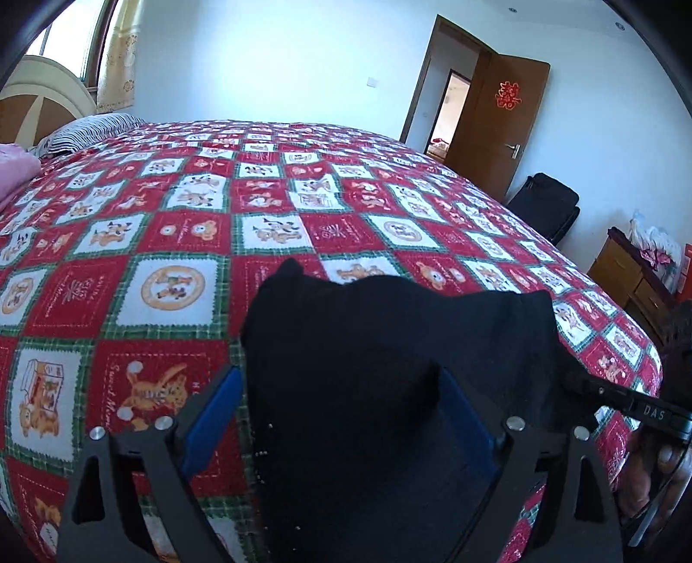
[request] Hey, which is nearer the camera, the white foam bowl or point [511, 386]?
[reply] There isn't a white foam bowl in this view.
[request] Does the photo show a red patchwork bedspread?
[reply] Yep
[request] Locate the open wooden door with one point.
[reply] [498, 126]
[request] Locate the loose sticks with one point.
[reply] This photo doesn't show any loose sticks.
